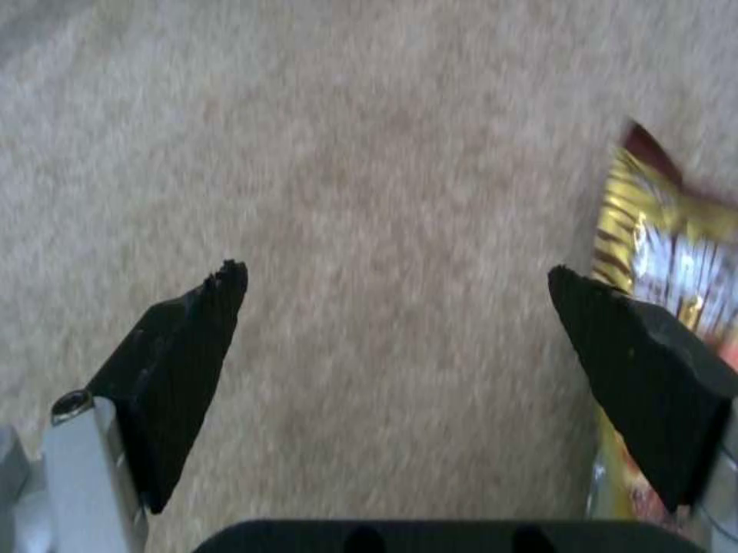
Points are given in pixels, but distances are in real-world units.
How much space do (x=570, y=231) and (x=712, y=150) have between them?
0.234ft

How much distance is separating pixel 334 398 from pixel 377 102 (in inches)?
4.48

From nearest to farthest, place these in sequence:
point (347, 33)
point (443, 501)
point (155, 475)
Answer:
1. point (155, 475)
2. point (443, 501)
3. point (347, 33)

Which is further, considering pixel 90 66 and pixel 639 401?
pixel 90 66

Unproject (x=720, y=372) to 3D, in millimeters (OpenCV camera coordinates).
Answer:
(70, 14, 74)

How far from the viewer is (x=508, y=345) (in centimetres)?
13.6

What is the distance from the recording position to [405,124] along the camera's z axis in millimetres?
180

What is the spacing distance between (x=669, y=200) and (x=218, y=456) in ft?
0.599

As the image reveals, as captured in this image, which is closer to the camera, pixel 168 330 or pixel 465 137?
pixel 168 330

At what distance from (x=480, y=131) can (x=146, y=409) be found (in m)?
0.157

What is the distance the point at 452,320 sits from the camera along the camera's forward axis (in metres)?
0.143

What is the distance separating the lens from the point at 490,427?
4.98 inches

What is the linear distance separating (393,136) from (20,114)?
0.214 m

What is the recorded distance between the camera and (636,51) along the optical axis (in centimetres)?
18.7

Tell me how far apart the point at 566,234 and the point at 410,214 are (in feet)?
0.208

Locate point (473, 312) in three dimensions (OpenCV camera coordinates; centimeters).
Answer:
(3.9, 1.0, 14.2)

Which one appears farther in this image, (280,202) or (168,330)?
(280,202)

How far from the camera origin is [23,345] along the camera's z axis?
15.1cm

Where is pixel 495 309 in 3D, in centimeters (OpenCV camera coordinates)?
(4.8, 0.9, 14.1)

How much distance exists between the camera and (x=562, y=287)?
117mm

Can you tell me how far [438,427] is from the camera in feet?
0.423

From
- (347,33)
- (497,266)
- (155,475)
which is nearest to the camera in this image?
(155,475)

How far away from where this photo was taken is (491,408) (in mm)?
129
